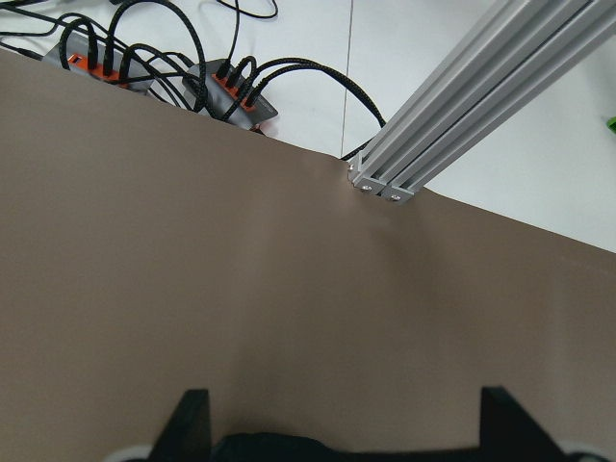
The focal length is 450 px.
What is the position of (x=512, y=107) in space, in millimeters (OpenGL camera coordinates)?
(158, 98, -347)

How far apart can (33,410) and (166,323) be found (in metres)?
0.094

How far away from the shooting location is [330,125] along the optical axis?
591 mm

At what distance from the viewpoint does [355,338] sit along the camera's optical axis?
38.4 cm

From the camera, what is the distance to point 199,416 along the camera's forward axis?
5.13 inches

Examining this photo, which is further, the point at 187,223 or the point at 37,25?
the point at 37,25

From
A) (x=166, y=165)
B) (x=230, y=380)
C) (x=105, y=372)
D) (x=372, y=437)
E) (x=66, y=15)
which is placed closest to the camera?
(x=105, y=372)

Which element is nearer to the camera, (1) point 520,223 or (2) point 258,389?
(2) point 258,389

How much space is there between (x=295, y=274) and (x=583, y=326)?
1.172 feet

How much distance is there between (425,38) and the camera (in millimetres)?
784

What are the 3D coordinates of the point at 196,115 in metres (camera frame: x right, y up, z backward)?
(-0.103, 0.108, -0.412)

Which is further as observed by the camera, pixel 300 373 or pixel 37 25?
pixel 37 25

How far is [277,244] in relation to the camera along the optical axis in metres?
0.392

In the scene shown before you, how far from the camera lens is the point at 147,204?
359mm

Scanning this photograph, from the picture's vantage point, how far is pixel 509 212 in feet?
2.211

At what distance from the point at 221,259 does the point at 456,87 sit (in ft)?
0.739

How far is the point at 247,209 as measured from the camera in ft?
1.294

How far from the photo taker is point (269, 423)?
1.062 ft

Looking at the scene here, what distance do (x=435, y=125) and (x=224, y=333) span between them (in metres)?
0.239

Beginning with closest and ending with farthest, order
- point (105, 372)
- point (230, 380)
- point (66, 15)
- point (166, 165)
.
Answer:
point (105, 372) → point (230, 380) → point (166, 165) → point (66, 15)

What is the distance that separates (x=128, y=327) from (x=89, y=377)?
0.130 ft

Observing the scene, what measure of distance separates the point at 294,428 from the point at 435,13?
0.791 m

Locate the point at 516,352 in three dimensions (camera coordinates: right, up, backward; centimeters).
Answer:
(21.0, -12.1, -45.3)
